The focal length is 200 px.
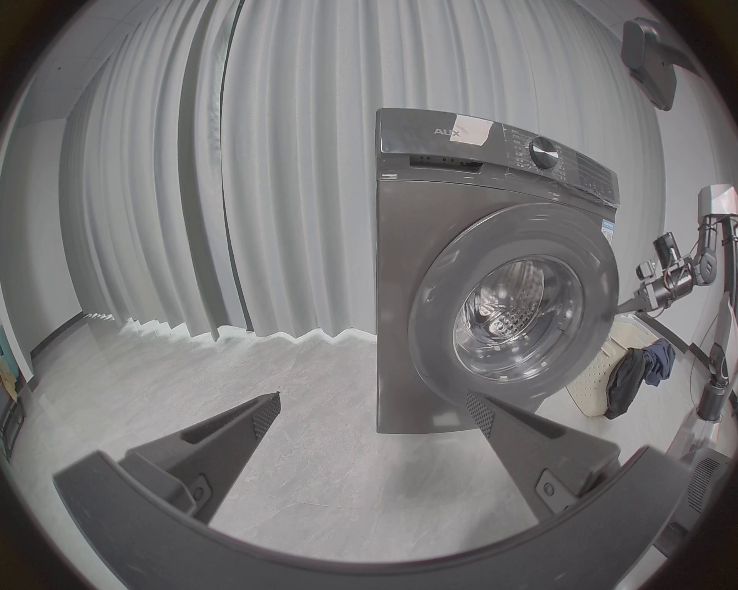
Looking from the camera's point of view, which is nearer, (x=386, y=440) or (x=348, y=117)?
(x=386, y=440)

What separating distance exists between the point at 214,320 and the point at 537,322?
1.457 metres

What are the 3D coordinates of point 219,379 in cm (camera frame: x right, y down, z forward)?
(-70.8, 40.6, 76.8)

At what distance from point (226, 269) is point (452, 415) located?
119.1cm

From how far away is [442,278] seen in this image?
32.6 centimetres

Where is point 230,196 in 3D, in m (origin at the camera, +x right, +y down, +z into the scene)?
(-0.642, -0.452, 0.756)

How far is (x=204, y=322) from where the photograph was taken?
91.5 centimetres

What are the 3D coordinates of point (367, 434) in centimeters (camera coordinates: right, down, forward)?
(-0.5, 47.4, 59.1)

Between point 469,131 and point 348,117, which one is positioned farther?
point 348,117

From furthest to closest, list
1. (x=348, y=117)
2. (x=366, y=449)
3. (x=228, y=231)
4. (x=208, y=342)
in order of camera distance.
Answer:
1. (x=208, y=342)
2. (x=228, y=231)
3. (x=348, y=117)
4. (x=366, y=449)

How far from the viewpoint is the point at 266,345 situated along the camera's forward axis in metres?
1.036

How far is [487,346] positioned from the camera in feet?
1.637

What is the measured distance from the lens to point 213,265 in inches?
35.94

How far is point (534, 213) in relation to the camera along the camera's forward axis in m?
0.292

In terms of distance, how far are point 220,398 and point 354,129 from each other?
126.4 centimetres

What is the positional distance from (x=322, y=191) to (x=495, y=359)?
87.2 cm

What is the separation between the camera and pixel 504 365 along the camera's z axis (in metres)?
0.436

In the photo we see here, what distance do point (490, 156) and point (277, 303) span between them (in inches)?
41.93

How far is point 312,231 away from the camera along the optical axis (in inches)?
34.25

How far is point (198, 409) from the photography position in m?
0.599

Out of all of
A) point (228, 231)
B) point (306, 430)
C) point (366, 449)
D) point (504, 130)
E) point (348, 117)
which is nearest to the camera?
point (504, 130)

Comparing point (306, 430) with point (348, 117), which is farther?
point (348, 117)

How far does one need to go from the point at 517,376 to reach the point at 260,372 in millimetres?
1004
